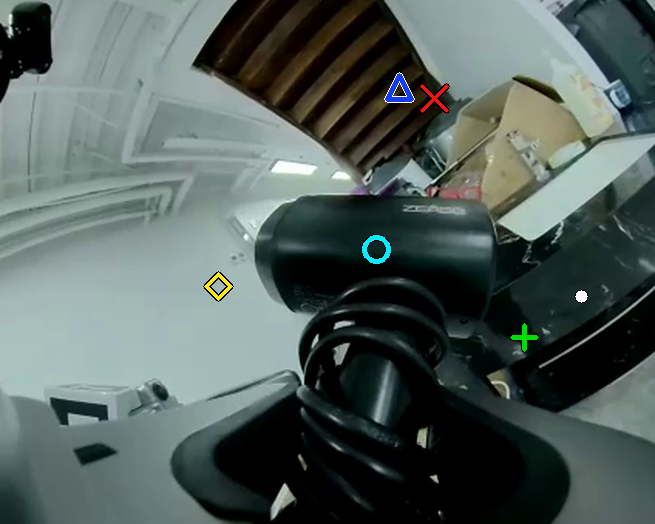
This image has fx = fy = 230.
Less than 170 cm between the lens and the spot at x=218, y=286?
No.
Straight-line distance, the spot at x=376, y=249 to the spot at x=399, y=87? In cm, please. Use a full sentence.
The actual distance between the spot at x=376, y=249 and the spot at x=399, y=87 is close to 247.5 cm.
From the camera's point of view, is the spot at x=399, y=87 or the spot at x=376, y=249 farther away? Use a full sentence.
Of the spot at x=376, y=249 and the spot at x=399, y=87, the one sitting further away is the spot at x=399, y=87.
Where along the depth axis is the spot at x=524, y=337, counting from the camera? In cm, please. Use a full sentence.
The depth of the spot at x=524, y=337 is 29.7 cm.
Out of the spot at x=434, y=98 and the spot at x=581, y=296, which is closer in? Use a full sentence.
In this photo, of the spot at x=434, y=98 and the spot at x=581, y=296, the one closer to the camera is the spot at x=581, y=296.
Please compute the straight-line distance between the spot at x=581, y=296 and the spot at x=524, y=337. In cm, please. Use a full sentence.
Between the spot at x=581, y=296 and the spot at x=524, y=337, the distance is 11.9 cm.
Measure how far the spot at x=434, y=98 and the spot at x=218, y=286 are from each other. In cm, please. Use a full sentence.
The distance from the spot at x=434, y=98 to the spot at x=218, y=286 is 286.5 cm.
